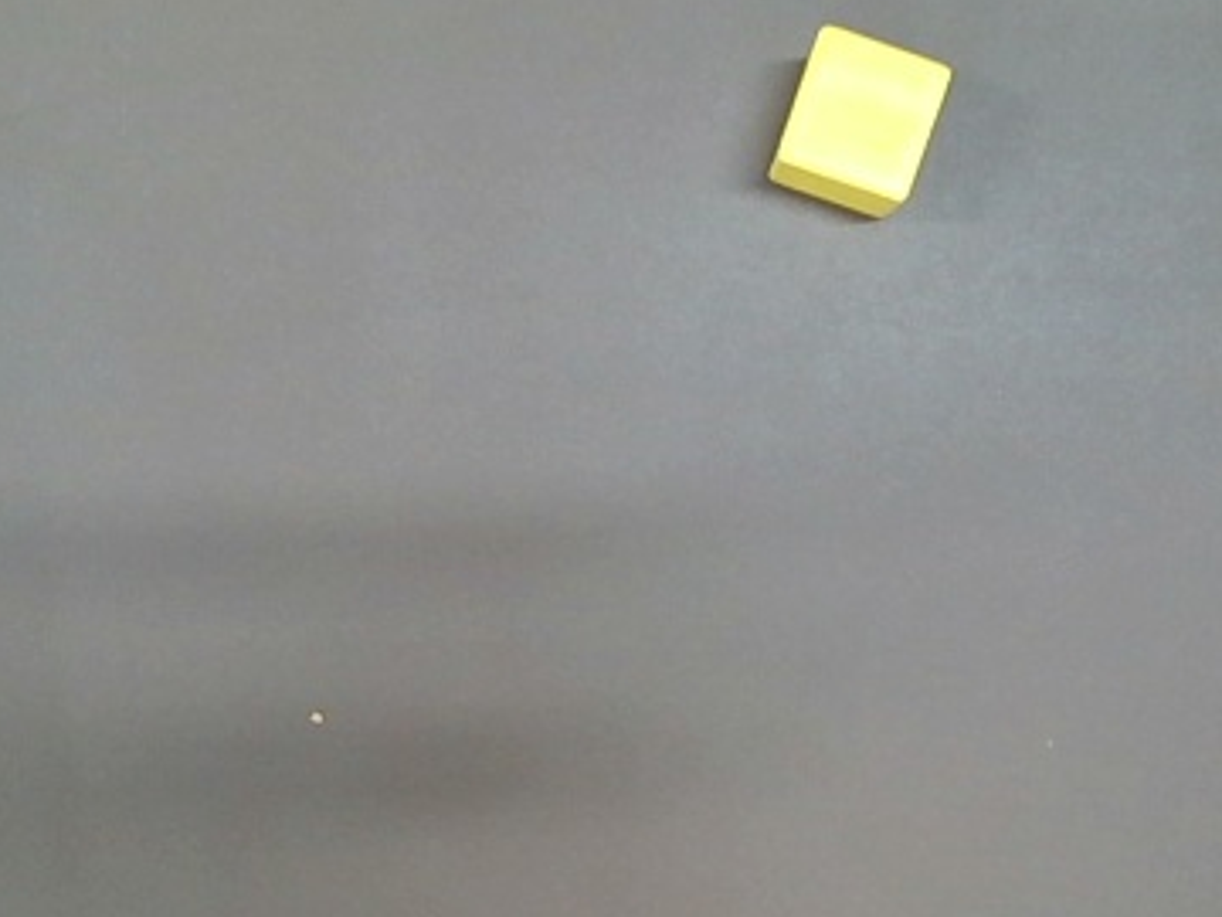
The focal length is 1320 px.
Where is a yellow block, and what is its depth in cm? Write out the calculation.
Location: (857, 117)
Opposite edges: (793, 100), (927, 149)
Size in pixels = √((927 - 793)² + (149 - 100)²) = 143 px
Actual size ≈ 5.0 cm
Depth = focal length × actual size / size in pixels = 1320 × 5.0 / 143 = 46.2 cm
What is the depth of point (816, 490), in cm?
53.0
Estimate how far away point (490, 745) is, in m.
0.554
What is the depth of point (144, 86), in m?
0.509
